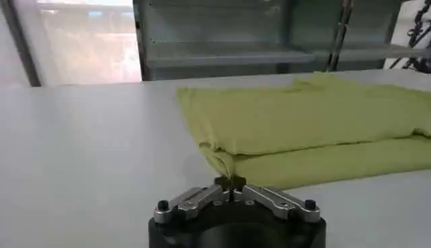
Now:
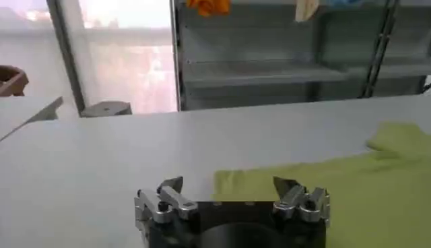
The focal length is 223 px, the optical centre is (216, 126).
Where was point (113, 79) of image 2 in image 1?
[73, 61]
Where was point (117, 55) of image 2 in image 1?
[76, 35]
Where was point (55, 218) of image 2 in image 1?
out of view
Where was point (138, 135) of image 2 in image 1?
[77, 103]
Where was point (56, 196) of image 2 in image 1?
out of view
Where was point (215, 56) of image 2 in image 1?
[182, 37]
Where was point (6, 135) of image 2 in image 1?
out of view
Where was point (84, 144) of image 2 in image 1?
[10, 112]
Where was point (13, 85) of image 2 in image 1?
out of view
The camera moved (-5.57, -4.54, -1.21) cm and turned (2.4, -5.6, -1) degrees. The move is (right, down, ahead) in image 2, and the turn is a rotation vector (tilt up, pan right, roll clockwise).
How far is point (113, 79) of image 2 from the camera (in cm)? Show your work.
Same point in image 1: (73, 61)
Lens distortion: small
Without the rotation = (73, 61) rotated by (-2.4, 5.6, 1) degrees = (104, 72)
Shift in x = 104 - 113 = -9 px, too small to triangulate
Estimated depth ≈ 153.3 cm
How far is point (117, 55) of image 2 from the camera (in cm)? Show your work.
Same point in image 1: (76, 35)
Lens distortion: small
Without the rotation = (76, 35) rotated by (-2.4, 5.6, 1) degrees = (108, 48)
Shift in x = 108 - 117 = -9 px, too small to triangulate
Estimated depth ≈ 147.2 cm
